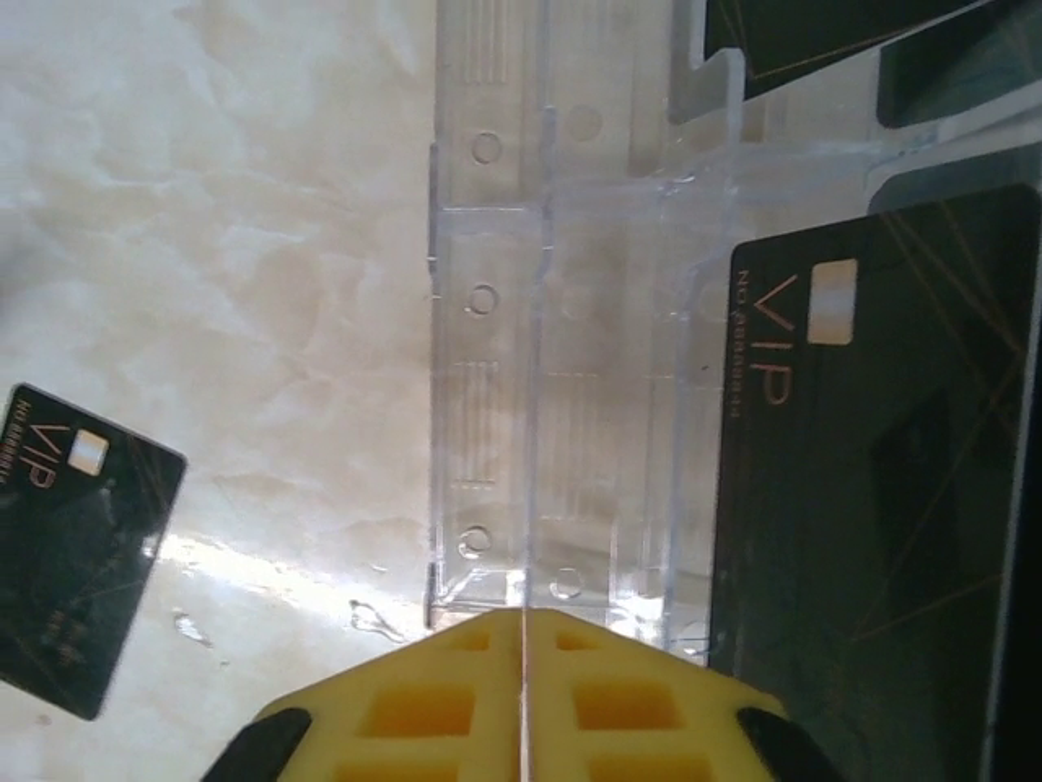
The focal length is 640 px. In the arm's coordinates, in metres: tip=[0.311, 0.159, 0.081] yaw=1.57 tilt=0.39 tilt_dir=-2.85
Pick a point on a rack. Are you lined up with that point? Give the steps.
Rack: at (538, 408)
Where the gripper would land: (556, 516)
Offset right in the image ≈ -0.004 m
Offset up in the image ≈ 0.028 m
Image right, in the arm's axes = (cos(yaw), sin(yaw)) = (cos(1.57), sin(1.57)) = (0.001, 1.000)
Image up, in the arm's axes = (-sin(yaw), cos(yaw)) = (-1.000, 0.001)
Move = offset right * image right + offset up * image up = -0.004 * (0.001, 1.000) + 0.028 * (-1.000, 0.001) = (-0.028, -0.004) m
Target = tip + move = (0.311, 0.159) + (-0.028, -0.004) = (0.283, 0.155) m
Length of the move = sqrt((-0.028)^2 + (-0.004)^2) = 0.028 m
Lined up (within 0.02 m)? 0.028 >= 0.02, so no
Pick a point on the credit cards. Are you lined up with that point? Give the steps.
Credit cards: at (72, 546)
Where the gripper would land: (556, 516)
Offset right in the image ≈ -0.136 m
Offset up in the image ≈ -0.012 m
Image right, in the arm's axes = (cos(yaw), sin(yaw)) = (cos(1.57), sin(1.57)) = (0.001, 1.000)
Image up, in the arm's axes = (-sin(yaw), cos(yaw)) = (-1.000, 0.001)
Move = offset right * image right + offset up * image up = -0.136 * (0.001, 1.000) + (-0.012) * (-1.000, 0.001) = (0.012, -0.136) m
Target = tip + move = (0.311, 0.159) + (0.012, -0.136) = (0.323, 0.023) m
Length of the move = sqrt(0.012^2 + (-0.136)^2) = 0.137 m
Lined up (within 0.02 m)? 0.137 >= 0.02, so no
